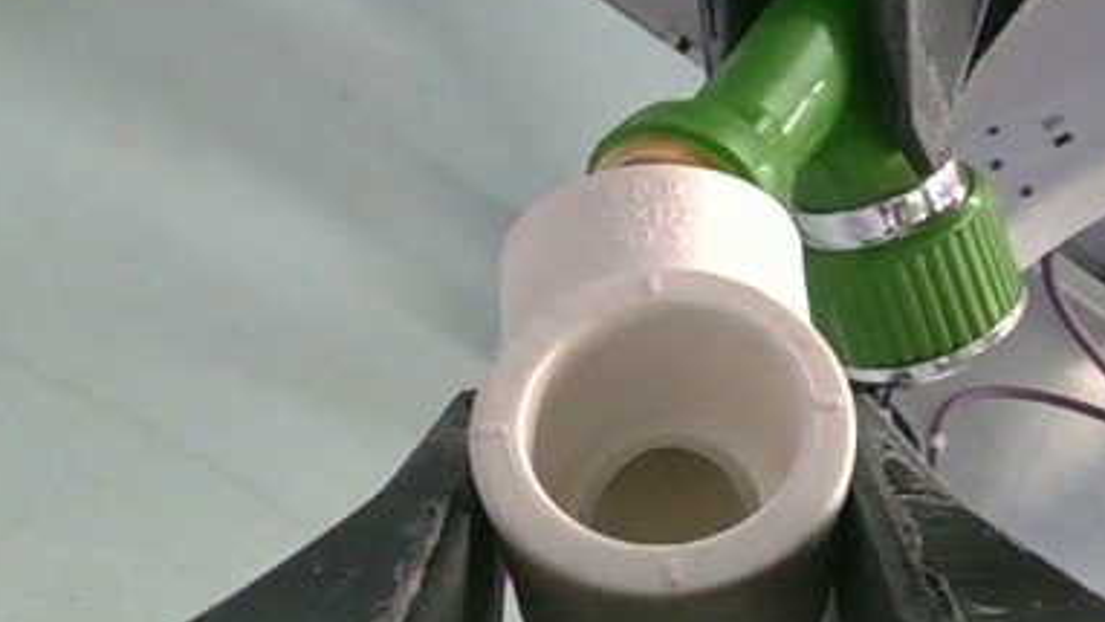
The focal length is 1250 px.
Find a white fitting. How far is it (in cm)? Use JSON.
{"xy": [663, 409], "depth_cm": 12.6}
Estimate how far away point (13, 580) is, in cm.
41.0
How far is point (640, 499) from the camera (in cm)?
12.9
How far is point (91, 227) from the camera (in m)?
0.504
